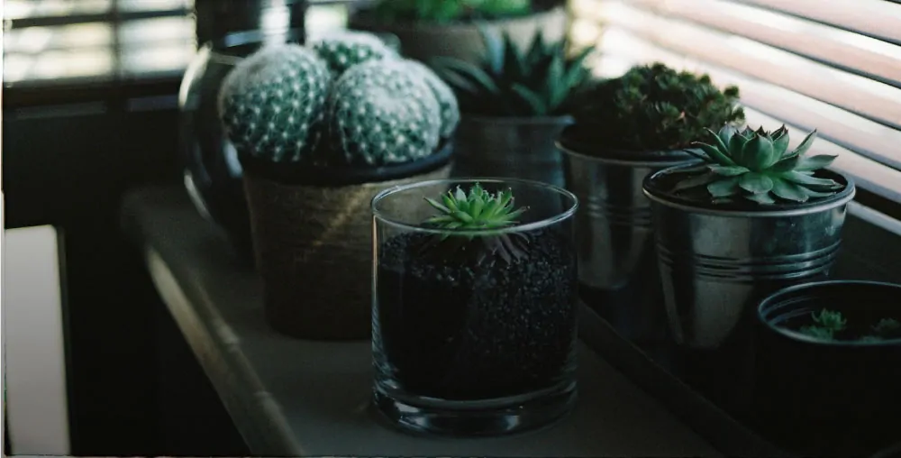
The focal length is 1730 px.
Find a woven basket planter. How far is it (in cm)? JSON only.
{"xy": [322, 244], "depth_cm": 95.0}
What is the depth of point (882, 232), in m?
0.917
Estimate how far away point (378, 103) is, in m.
0.920
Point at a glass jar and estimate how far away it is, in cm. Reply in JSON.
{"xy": [475, 312], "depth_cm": 82.9}
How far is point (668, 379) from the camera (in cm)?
87.2
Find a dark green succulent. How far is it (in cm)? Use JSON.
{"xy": [653, 110], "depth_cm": 92.2}
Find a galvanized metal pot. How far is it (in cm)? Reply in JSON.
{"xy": [737, 254], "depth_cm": 82.7}
